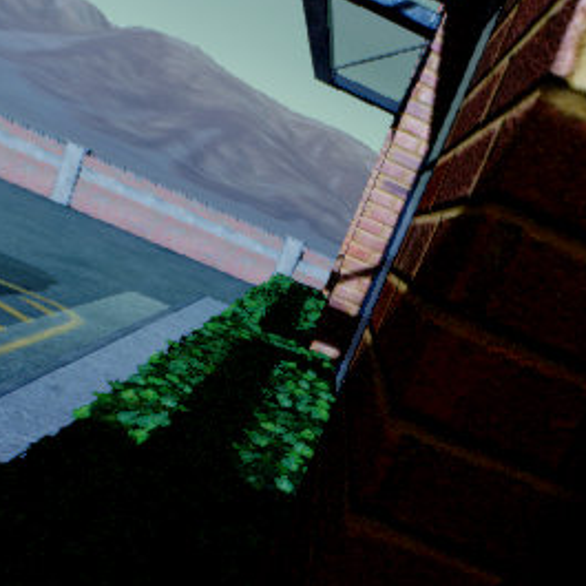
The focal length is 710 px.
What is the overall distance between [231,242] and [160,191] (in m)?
2.20

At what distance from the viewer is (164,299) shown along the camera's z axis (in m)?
12.4

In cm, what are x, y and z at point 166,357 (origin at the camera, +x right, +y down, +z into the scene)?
(-66, 37, 389)

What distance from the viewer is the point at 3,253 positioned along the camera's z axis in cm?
1096

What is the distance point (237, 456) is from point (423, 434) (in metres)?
2.15

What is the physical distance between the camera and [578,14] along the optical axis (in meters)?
0.65

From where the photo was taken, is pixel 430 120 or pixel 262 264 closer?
pixel 430 120

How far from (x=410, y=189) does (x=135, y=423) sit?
11.6 ft

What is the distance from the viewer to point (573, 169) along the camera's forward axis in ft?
2.17

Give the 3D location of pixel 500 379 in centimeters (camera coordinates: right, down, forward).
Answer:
(21, 9, 68)

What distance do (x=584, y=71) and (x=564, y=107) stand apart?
0.11ft

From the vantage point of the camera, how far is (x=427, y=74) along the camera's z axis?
562 cm

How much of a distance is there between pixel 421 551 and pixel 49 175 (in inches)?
803

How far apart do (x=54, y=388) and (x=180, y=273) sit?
1027 centimetres

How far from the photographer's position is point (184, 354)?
4.09 metres

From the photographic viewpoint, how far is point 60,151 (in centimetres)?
1977

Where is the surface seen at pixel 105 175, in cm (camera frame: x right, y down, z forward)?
(-476, -284, 1978)

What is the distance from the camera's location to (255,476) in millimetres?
2686

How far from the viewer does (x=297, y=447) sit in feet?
10.5
